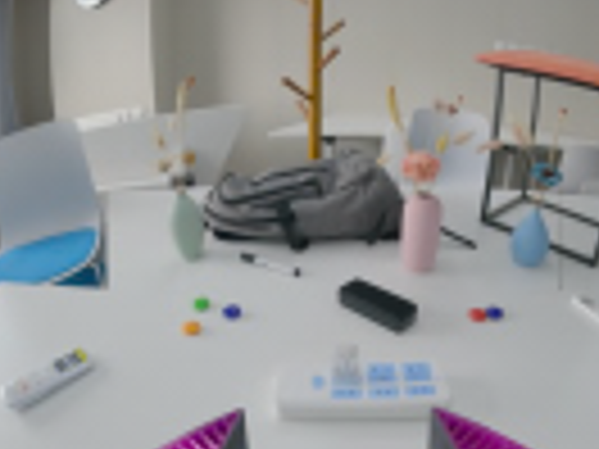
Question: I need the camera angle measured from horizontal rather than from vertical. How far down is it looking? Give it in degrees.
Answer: 22°.

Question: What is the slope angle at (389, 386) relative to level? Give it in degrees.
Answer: 2°.

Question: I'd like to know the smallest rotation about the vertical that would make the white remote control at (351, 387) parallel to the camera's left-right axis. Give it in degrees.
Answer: 6°.

